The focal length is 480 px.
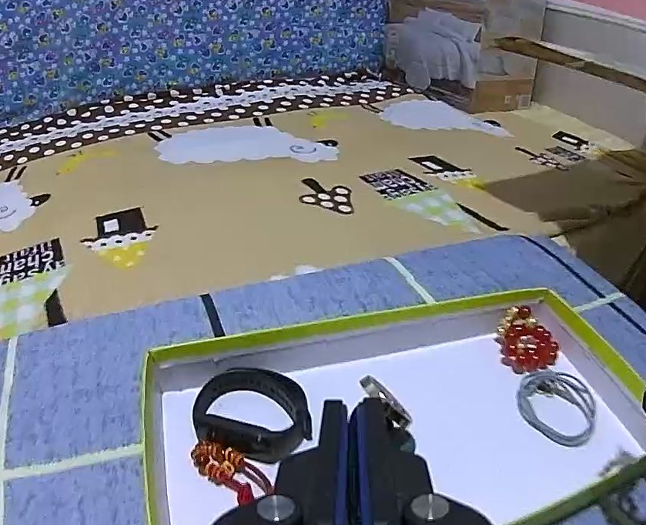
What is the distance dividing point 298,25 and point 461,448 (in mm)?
1320

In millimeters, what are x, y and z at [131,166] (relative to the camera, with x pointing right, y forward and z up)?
(-344, 790, 173)

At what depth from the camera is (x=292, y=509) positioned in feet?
0.246

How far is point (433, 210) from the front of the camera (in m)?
0.652

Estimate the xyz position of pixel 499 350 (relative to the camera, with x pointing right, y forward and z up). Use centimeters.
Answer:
(12.2, 30.9, -6.0)

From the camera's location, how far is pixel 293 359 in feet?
0.931

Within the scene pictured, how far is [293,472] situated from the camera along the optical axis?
9.1 centimetres

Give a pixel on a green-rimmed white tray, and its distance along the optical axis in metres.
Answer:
(155,377), 0.256 metres

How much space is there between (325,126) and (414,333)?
2.632 ft

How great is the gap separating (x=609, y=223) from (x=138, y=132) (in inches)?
37.20

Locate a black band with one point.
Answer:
(252,412)

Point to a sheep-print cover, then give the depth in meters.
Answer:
(202, 192), 0.697 meters

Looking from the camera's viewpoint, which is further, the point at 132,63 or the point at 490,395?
the point at 132,63

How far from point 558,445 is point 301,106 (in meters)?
1.071

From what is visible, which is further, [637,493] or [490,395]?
[490,395]

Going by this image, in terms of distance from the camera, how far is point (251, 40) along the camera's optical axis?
1.238 m

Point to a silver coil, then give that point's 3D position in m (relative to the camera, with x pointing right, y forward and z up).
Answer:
[556, 408], at (0.146, 0.262, -0.090)

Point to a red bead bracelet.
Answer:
(529,342)

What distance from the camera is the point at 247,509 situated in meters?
0.075

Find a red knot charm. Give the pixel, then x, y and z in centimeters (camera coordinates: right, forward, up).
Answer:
[221, 462], at (-5.2, 21.9, -9.9)

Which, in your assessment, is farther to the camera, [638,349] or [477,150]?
[477,150]

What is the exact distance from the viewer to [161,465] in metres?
0.215

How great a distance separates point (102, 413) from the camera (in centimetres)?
25.2
